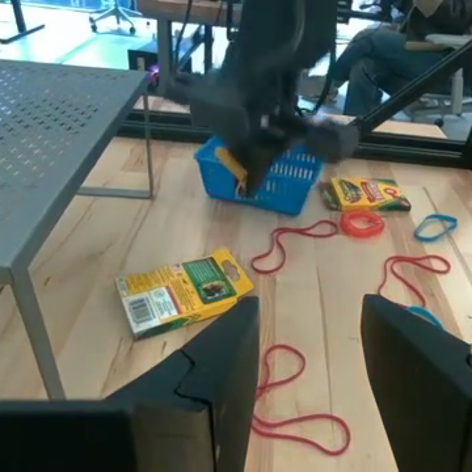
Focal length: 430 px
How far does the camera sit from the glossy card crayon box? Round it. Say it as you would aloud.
Forty centimetres.
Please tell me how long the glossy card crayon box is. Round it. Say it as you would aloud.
Eleven centimetres.
